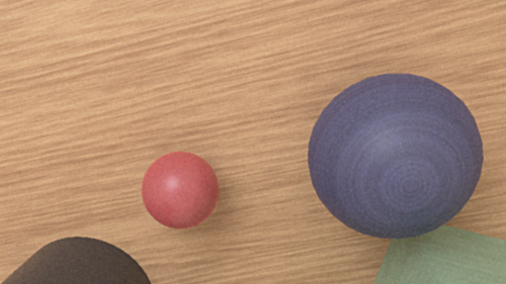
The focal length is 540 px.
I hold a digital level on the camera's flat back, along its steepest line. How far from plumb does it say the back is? Roughly 73 degrees.
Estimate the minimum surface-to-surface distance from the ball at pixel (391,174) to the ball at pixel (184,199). Roughly 0.047 m.
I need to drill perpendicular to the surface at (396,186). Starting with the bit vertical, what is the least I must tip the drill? Roughly 9 degrees.
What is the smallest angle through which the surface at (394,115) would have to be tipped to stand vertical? Roughly 43 degrees.
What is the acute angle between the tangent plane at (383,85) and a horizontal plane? Roughly 75 degrees.
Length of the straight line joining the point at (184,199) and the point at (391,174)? Roughly 0.097 m.
